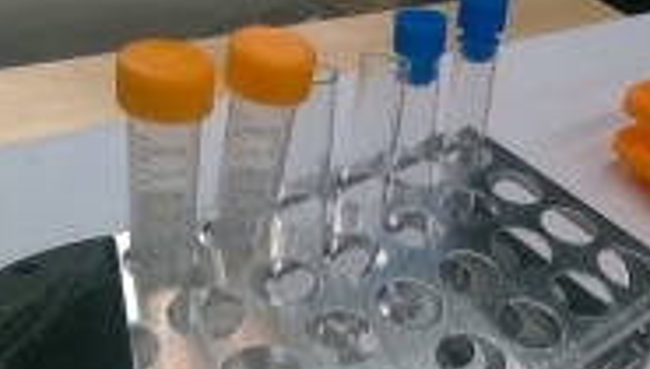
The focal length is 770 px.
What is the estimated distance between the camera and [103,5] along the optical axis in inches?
80.04

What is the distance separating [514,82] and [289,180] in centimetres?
29.9

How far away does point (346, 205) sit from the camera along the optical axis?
0.765 feet

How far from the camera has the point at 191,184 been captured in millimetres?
196

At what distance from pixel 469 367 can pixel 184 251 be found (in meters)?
0.081

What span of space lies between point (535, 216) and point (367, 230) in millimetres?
58

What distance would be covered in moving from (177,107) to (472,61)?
0.110 metres

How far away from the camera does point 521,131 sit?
0.436 metres

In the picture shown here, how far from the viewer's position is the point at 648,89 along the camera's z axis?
1.277ft

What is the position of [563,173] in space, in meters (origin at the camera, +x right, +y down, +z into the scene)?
(0.130, -0.006, 0.404)

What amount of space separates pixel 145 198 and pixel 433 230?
0.084m

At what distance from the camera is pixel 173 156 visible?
18.7cm

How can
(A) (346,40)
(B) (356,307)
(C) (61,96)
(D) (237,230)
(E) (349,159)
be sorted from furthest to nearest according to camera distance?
(A) (346,40) > (C) (61,96) > (E) (349,159) > (D) (237,230) > (B) (356,307)

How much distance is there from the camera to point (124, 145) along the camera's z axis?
373 mm

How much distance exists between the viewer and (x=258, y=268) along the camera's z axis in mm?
205

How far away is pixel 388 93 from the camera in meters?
0.231

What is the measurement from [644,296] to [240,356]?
12.0cm

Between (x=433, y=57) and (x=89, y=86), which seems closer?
(x=433, y=57)

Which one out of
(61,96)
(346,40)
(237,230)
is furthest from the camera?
(346,40)

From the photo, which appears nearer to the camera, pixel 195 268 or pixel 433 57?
pixel 195 268

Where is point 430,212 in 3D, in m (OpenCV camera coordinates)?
(0.033, 0.009, 0.235)

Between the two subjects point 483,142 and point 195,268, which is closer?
point 195,268

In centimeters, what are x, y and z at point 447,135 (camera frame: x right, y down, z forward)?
(4.3, -1.7, 26.6)
